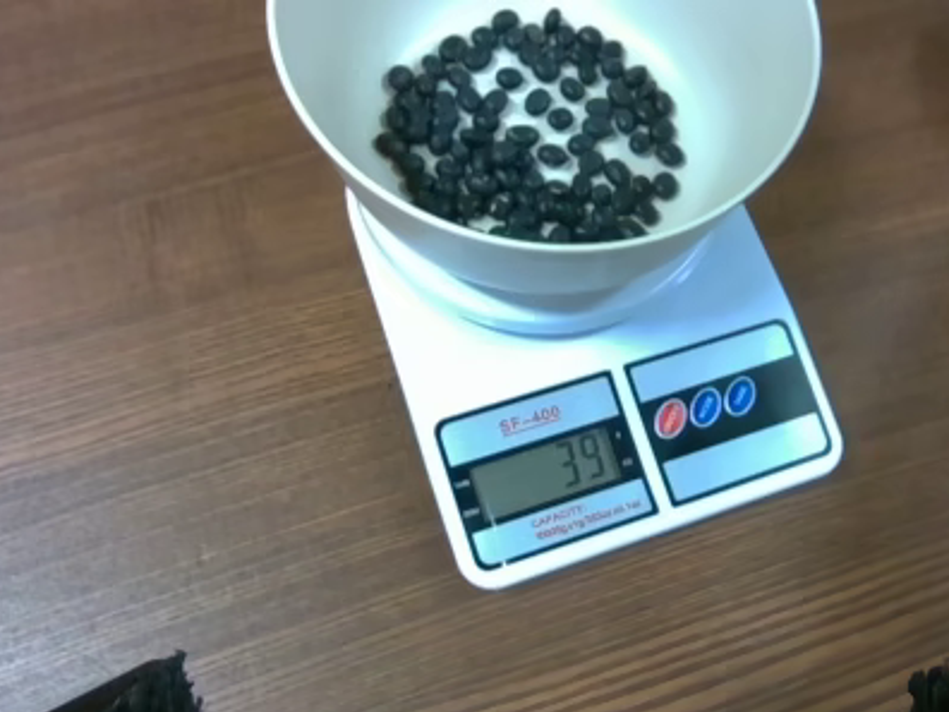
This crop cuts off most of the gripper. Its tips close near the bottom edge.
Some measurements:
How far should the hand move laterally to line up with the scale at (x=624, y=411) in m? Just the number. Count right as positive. 0.019
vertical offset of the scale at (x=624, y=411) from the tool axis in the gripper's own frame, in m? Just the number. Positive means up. -0.047
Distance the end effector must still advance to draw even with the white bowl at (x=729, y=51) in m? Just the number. 0.247
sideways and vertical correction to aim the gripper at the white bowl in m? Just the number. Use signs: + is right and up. [0.057, 0.073]
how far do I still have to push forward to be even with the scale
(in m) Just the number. 0.191
